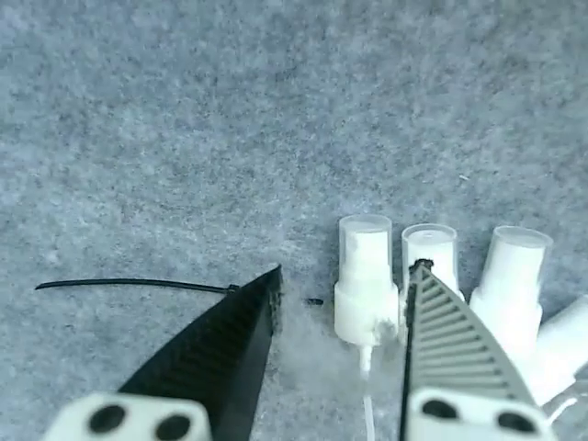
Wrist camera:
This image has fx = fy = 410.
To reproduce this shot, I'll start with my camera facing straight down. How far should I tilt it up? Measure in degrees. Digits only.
22
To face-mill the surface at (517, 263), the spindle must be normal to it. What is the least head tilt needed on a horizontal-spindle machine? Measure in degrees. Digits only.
54
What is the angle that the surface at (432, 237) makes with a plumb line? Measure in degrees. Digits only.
5
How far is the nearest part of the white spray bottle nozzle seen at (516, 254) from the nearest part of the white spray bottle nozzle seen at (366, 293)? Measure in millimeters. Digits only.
28
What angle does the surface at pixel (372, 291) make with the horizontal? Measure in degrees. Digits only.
18
